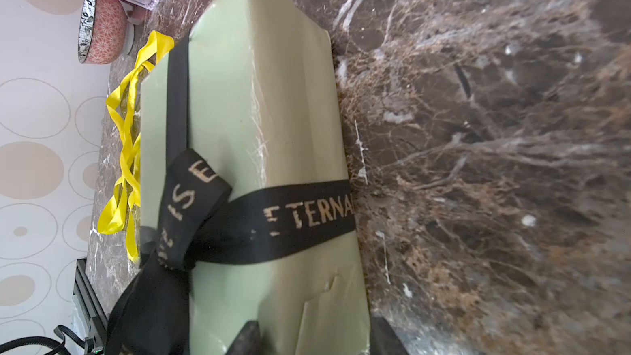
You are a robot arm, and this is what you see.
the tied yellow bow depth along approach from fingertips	291 millimeters.
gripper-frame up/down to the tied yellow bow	Up 74 millimeters.
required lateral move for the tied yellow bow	Left.
